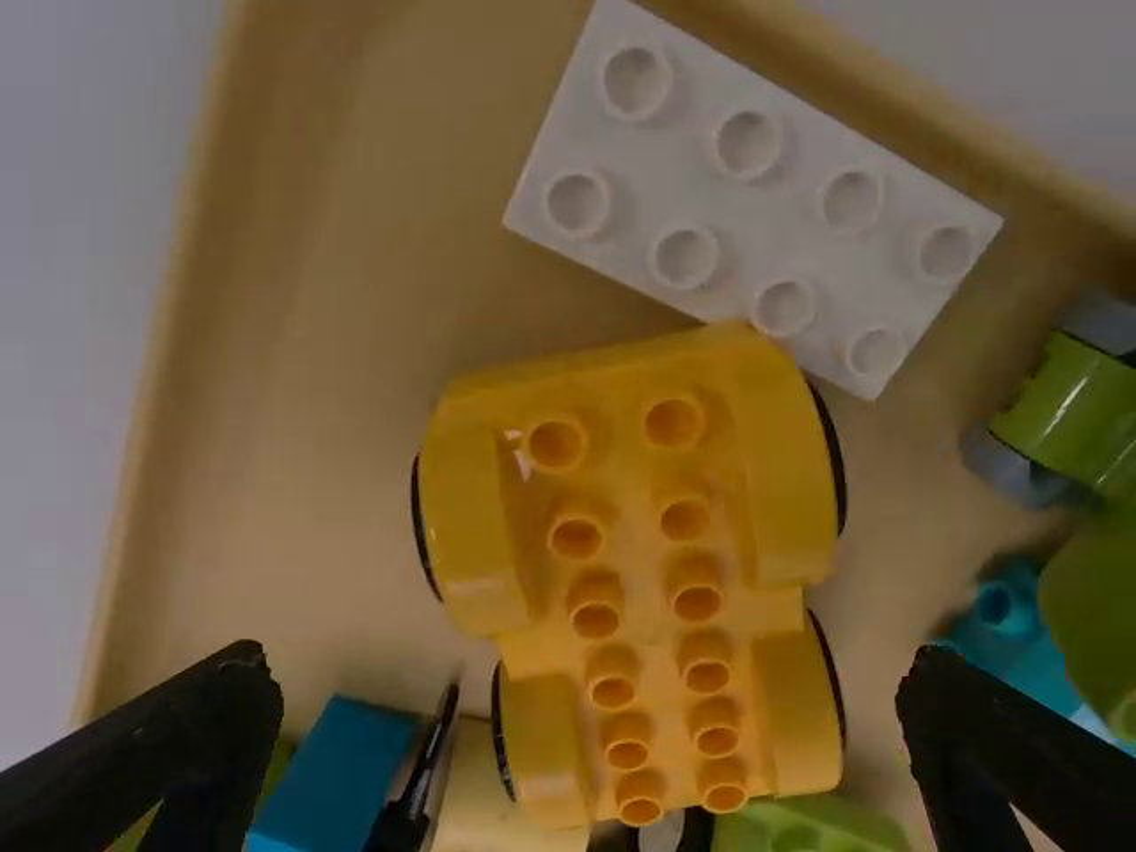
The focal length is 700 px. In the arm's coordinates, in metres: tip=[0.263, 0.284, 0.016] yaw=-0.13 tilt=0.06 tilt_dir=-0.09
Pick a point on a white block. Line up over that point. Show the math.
White block: at (680, 176)
Spot straight below the gripper: (580, 609)
Error right in the picture ≈ 0.015 m
Error up in the picture ≈ 0.062 m
Picture right, in the arm's axes = (cos(yaw), sin(yaw)) = (cos(-0.13), sin(-0.13)) = (0.992, -0.130)
Picture up, in the arm's axes = (-sin(yaw), cos(yaw)) = (0.130, 0.992)
Move = error right * picture right + error up * picture up = 0.015 * (0.992, -0.130) + 0.062 * (0.130, 0.992) = (0.023, 0.060) m
New position = tip + move = (0.263, 0.284) + (0.023, 0.060) = (0.286, 0.344) m
Length of the move = sqrt(0.023^2 + 0.060^2) = 0.064 m
Lined up to begin with (within 0.02 m)? 0.064 >= 0.02, so no
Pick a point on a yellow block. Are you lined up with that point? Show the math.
Yellow block: at (629, 501)
Spot straight below the gripper: (580, 609)
Error right in the picture ≈ 0.008 m
Error up in the picture ≈ 0.018 m
Picture right, in the arm's axes = (cos(yaw), sin(yaw)) = (cos(-0.13), sin(-0.13)) = (0.992, -0.130)
Picture up, in the arm's axes = (-sin(yaw), cos(yaw)) = (0.130, 0.992)
Move = error right * picture right + error up * picture up = 0.008 * (0.992, -0.130) + 0.018 * (0.130, 0.992) = (0.010, 0.017) m
New position = tip + move = (0.263, 0.284) + (0.010, 0.017) = (0.273, 0.301) m
Length of the move = sqrt(0.010^2 + 0.017^2) = 0.01972 m
Lined up (within 0.02 m)? 0.01972 < 0.02, so yes
